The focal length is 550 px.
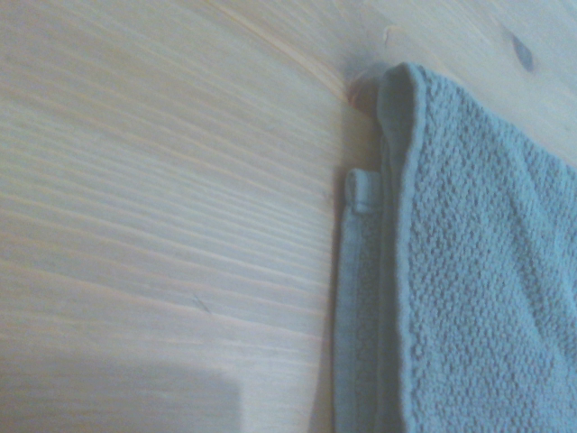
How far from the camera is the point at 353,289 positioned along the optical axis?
0.658 feet

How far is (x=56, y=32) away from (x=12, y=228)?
0.170ft

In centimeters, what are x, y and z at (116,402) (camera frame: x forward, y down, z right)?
(14.3, 4.8, -4.4)

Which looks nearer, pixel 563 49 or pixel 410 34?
pixel 410 34

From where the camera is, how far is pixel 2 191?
13.0 cm

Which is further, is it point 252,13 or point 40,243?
point 252,13

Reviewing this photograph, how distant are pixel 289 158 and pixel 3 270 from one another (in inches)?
3.87

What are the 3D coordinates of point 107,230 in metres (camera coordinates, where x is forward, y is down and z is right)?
(0.145, 0.004, -0.048)

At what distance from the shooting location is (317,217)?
7.79 inches

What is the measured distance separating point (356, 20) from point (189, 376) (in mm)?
154

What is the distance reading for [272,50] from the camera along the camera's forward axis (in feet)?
0.630

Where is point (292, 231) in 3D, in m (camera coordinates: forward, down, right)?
(0.189, 0.005, 0.001)

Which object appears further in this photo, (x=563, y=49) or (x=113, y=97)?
(x=563, y=49)

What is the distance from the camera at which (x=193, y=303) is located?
16.0 cm

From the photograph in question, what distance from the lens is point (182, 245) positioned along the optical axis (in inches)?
6.29

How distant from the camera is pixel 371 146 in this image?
223mm

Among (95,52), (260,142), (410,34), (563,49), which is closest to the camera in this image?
(95,52)

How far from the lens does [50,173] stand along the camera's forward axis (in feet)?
0.451

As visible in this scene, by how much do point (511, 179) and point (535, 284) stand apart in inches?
2.14

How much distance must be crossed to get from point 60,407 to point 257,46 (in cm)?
12.6

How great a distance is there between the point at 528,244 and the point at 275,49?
15.8 cm

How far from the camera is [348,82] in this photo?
0.218 m

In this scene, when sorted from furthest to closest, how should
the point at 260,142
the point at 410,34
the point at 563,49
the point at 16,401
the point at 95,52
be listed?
the point at 563,49 → the point at 410,34 → the point at 260,142 → the point at 95,52 → the point at 16,401
